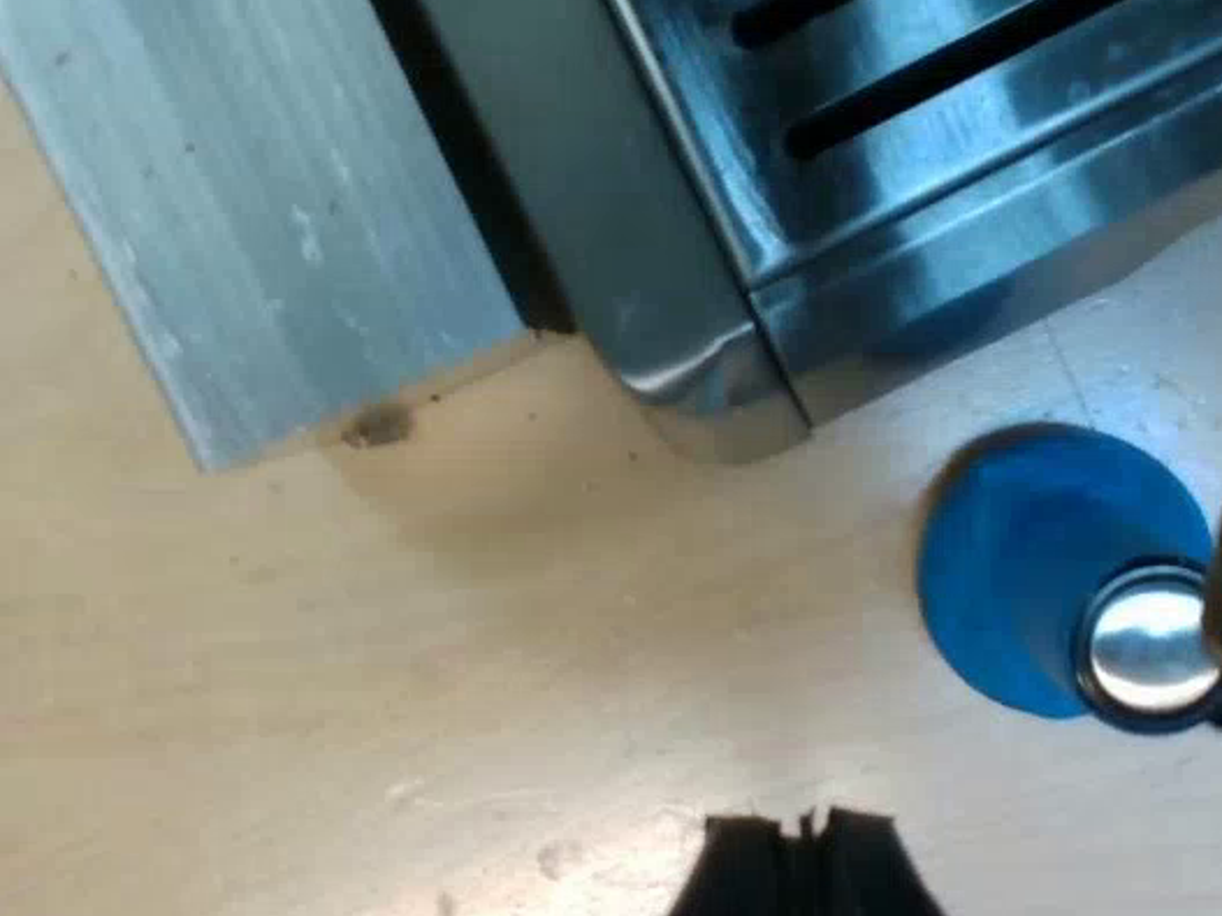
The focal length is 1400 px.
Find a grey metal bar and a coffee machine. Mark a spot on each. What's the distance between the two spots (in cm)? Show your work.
Grey metal bar: at (256, 195), depth ~ 18.2 cm
Coffee machine: at (627, 219), depth ~ 17.8 cm
Difference in the image plane ~ 4.8 cm
Depth difference = 18.2 - 17.8 = 0.4 cm
Total distance = sqrt(difference in the image plane**2 + depth difference**2) = sqrt(4.8**2 + 0.4**2) = 4.8 cm
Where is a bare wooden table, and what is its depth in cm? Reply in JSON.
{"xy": [348, 729], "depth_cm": 25.0}
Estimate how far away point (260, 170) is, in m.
0.181
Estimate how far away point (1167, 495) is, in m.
0.236
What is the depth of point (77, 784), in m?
0.251
